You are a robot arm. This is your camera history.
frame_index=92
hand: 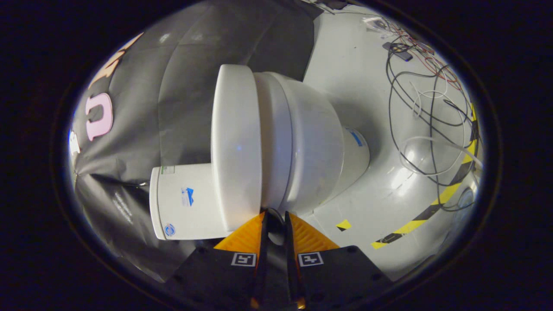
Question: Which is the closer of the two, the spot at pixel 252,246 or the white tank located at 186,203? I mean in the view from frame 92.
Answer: The spot at pixel 252,246

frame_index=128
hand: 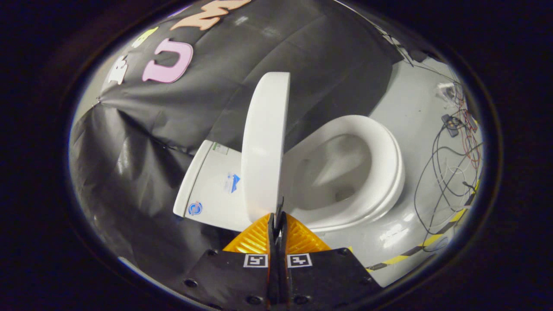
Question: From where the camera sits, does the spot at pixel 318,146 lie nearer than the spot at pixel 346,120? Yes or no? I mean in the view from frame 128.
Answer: No

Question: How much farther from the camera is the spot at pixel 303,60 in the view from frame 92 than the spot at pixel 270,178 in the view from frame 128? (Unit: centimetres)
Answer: 45 cm

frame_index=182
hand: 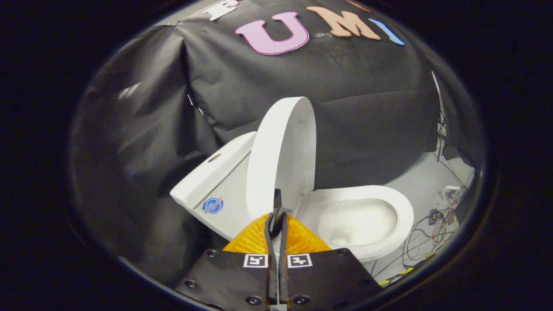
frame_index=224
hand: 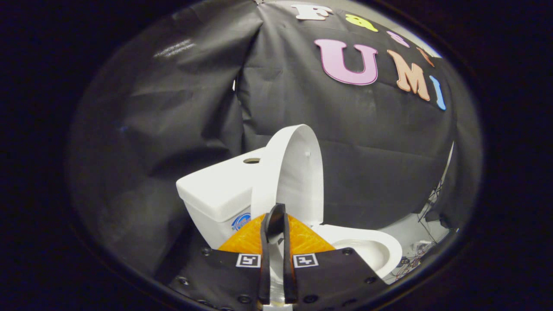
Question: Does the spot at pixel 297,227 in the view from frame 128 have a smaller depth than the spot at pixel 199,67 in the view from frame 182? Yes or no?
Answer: Yes

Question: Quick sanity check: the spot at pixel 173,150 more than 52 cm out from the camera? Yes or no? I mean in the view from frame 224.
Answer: No

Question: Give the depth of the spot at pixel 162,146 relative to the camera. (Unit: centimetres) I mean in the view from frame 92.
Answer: 53 cm

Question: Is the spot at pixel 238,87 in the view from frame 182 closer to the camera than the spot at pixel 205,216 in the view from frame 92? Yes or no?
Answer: No

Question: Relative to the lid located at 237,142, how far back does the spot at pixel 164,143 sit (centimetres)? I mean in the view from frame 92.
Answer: 43 cm

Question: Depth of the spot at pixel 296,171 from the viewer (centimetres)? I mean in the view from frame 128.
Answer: 45 cm

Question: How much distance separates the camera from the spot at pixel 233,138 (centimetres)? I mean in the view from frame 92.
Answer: 10 cm

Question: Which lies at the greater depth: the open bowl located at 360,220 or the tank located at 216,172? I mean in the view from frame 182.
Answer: The open bowl

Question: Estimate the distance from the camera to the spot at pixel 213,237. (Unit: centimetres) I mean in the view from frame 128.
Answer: 46 cm

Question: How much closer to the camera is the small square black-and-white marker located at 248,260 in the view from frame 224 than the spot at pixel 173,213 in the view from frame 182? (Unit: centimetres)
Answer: 26 cm

